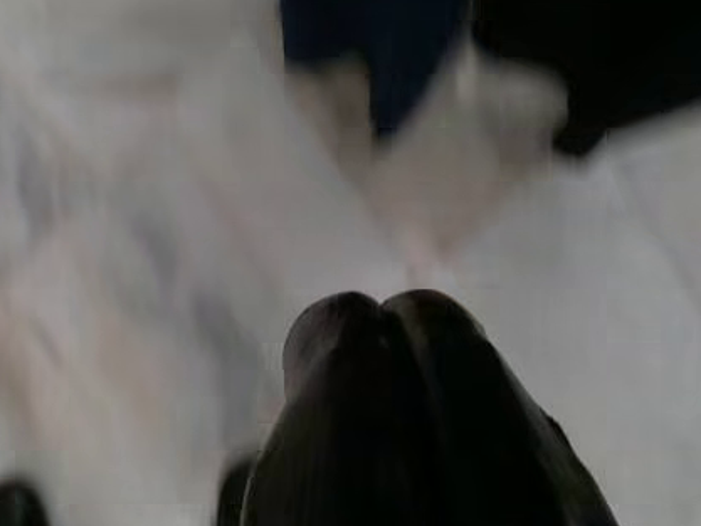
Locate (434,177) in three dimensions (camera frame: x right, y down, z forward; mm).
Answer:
(82, -85, 681)

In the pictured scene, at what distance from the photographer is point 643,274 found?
68.0 cm

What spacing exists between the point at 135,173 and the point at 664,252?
0.529 meters

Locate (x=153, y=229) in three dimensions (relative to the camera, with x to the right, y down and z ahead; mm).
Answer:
(-200, -35, 675)

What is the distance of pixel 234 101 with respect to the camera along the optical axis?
0.689 meters

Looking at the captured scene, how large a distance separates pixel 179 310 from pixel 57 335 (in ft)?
0.419

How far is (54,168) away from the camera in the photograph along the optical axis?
0.683m

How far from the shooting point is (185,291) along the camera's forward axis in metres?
0.668

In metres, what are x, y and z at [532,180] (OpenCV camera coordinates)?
(0.177, -0.081, 0.683)

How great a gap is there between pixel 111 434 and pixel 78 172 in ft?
0.886

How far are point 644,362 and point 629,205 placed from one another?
15.1 cm

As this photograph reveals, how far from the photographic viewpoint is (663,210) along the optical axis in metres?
0.686

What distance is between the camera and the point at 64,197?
2.228ft

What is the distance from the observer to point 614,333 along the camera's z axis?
2.211 ft

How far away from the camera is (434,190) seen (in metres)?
0.679

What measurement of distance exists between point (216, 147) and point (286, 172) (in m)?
0.078

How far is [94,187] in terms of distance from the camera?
68.0cm

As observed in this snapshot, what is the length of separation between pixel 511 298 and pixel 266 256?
0.794 ft
